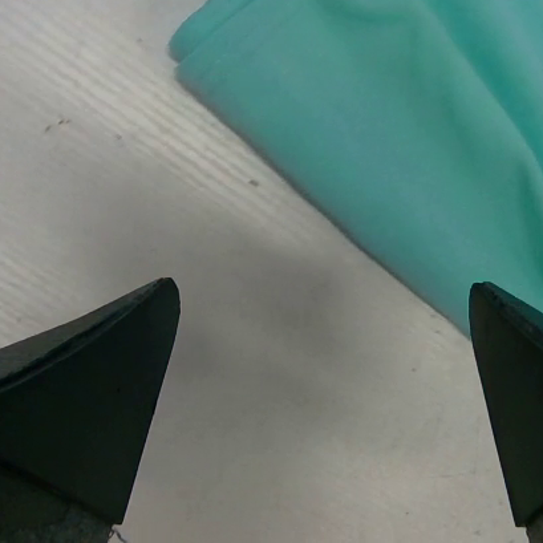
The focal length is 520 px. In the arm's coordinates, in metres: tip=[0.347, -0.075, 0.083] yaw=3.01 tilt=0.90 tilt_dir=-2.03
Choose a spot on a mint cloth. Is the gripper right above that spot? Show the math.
Mint cloth: at (518, 94)
Going straight down, the gripper lands at: (267, 263)
Error right in the picture: about 0.120 m
Error up in the picture: about 0.077 m
Picture right, in the arm's axes = (cos(yaw), sin(yaw)) = (cos(3.01), sin(3.01)) = (-0.991, 0.131)
Picture up, in the arm's axes = (-sin(yaw), cos(yaw)) = (-0.131, -0.991)
Move = error right * picture right + error up * picture up = 0.120 * (-0.991, 0.131) + 0.077 * (-0.131, -0.991) = (-0.129, -0.061) m
New position = tip + move = (0.347, -0.075) + (-0.129, -0.061) = (0.218, -0.136) m
Length of the move = sqrt((-0.129)^2 + (-0.061)^2) = 0.143 m
Lined up (within 0.02 m)? 0.143 >= 0.02, so no
